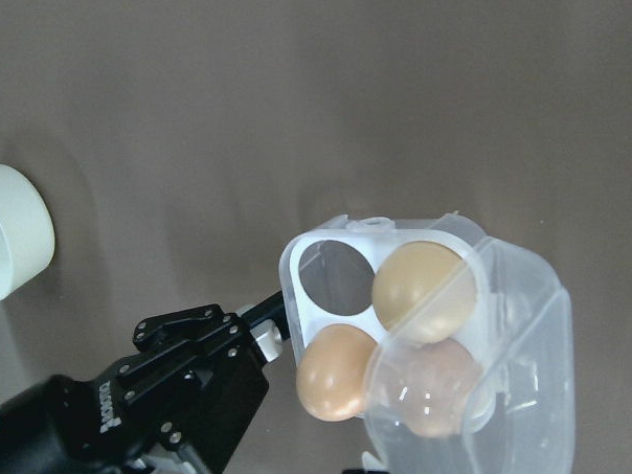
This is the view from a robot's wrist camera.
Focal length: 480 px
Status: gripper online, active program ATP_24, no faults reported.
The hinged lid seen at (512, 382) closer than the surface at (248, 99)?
yes

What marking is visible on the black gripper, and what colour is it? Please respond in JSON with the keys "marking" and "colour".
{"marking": "lettering", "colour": "white"}

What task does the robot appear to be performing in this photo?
Handling a small egg container

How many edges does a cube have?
A cube has twelve edges.

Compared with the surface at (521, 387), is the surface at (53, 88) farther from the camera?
yes

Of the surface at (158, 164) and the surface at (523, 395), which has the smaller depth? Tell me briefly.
The surface at (523, 395) sits closer.

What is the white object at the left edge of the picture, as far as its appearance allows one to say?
A white, rounded, cylindrical object

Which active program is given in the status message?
ATP_24

